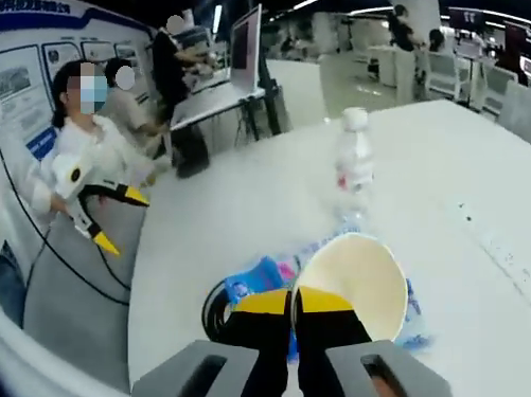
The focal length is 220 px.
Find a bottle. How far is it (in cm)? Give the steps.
Location: (354, 157)
Edge pixels: (336, 169), (373, 169)
Apparent size = 373 − 336 = 37 px
Real size ≈ 5.2 cm
Depth = focal length × real size / apparent size = 220 × 5.2 / 37 = 30.9 cm
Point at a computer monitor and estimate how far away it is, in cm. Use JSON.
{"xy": [246, 32], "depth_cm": 53.3}
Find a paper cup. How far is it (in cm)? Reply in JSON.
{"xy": [356, 268], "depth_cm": 12.4}
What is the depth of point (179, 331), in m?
0.235
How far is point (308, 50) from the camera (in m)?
4.580
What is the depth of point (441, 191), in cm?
36.9
